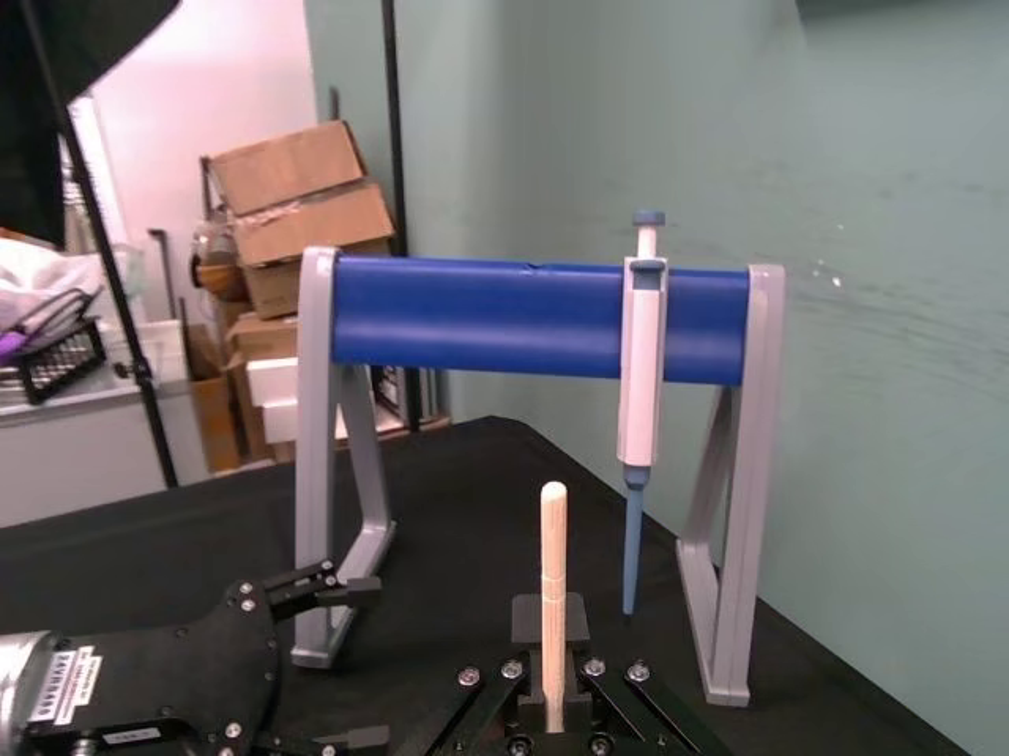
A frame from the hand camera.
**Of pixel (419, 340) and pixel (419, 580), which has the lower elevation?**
pixel (419, 580)

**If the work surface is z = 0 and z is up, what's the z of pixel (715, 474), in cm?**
10

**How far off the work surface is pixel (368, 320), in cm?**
23

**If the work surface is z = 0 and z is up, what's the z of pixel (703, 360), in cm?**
22

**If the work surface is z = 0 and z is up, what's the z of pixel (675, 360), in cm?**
22

